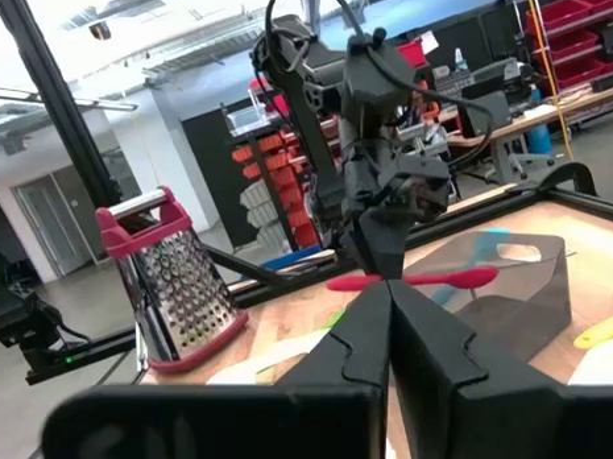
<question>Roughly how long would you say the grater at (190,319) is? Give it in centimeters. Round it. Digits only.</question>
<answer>26</answer>
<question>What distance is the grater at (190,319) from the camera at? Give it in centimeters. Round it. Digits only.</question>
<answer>63</answer>
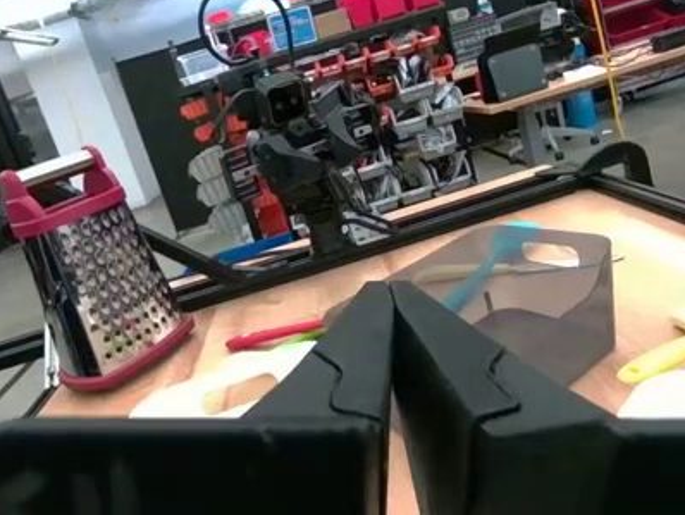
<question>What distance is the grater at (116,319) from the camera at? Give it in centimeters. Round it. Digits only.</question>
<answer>62</answer>
